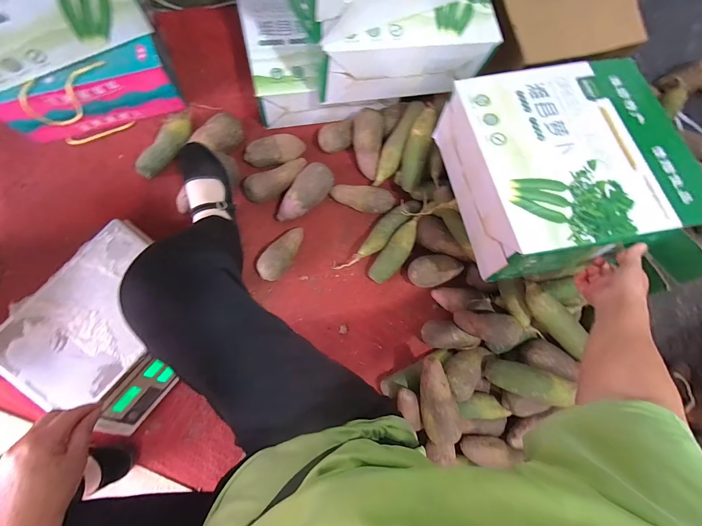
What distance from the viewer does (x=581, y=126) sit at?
21.14 inches

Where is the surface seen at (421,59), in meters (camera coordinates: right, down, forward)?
(0.138, -0.396, 0.602)

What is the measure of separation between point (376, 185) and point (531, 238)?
403mm

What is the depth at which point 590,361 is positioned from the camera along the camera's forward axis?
36.2cm

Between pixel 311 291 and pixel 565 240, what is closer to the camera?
pixel 565 240

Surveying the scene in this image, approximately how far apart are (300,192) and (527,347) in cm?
61.1

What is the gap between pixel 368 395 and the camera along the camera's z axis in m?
0.473

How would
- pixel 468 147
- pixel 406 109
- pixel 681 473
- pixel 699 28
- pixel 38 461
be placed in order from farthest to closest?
pixel 699 28 → pixel 406 109 → pixel 468 147 → pixel 38 461 → pixel 681 473

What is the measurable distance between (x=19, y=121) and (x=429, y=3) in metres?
0.856

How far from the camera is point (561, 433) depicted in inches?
10.71

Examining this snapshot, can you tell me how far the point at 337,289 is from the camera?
0.769 metres

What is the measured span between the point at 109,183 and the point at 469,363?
3.032 ft

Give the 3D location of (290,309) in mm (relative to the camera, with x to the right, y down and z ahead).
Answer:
(-145, 113, 742)

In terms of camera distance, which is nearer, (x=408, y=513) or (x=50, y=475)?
(x=408, y=513)

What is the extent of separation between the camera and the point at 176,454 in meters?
0.677

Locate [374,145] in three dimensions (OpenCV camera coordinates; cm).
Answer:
(5.5, -28.1, 73.8)

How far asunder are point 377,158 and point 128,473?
0.887m

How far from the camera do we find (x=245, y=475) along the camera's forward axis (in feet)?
1.156

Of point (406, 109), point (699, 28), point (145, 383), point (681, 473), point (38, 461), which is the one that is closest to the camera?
point (681, 473)

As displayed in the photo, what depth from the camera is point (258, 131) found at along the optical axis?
2.626 ft

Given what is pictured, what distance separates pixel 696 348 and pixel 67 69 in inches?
65.15

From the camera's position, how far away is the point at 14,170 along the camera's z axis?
715 millimetres

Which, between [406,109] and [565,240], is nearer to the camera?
[565,240]
